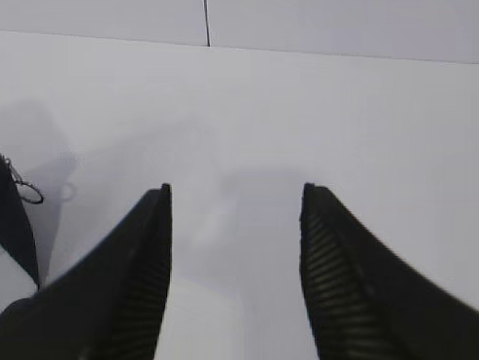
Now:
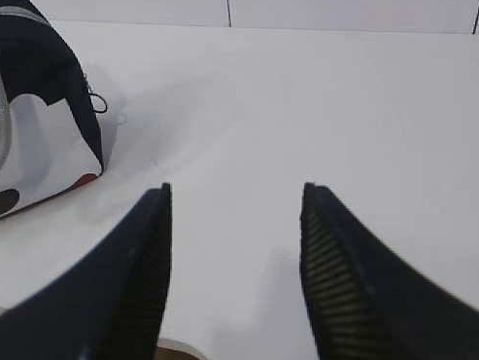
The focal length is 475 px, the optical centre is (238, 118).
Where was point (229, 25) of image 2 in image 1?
[207, 44]
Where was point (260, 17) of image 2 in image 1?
[247, 36]
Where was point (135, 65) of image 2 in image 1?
[89, 103]
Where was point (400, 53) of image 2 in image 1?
[422, 92]
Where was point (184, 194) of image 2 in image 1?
hidden
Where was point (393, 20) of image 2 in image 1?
[410, 47]
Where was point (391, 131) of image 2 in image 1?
[427, 219]
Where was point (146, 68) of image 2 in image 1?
[103, 108]
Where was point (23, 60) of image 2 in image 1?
out of view
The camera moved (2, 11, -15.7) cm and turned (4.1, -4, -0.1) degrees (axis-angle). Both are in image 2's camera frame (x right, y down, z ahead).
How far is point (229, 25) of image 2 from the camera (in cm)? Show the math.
Match in image 1: (207, 44)
Lens distortion: small
Corrected for the turn = (207, 44) rotated by (-4.1, 4, 0.1) degrees = (240, 79)
Disparity in y = 79 − 25 = 54 px
Pixels from centre = 79 − 118 = -39 px
Depth = (focal length × move down − pixels from centre × move ahead) / disparity = (475 × 11 − (-39) × (-15.7)) / 54 = (5225 − 612.3) / 54 = 4612.7 / 54 = 85.4 cm
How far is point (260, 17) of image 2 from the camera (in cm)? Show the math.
Match in image 1: (247, 36)
Lens distortion: small
Corrected for the turn = (247, 36) rotated by (-4.1, 4, 0.1) degrees = (280, 70)
Disparity in y = 70 − 17 = 53 px
Pixels from centre = 70 − 118 = -48 px
Depth = (focal length × move down − pixels from centre × move ahead) / disparity = (475 × 11 − (-48) × (-15.7)) / 53 = (5225 − 753.6) / 53 = 4471.4 / 53 = 84.4 cm
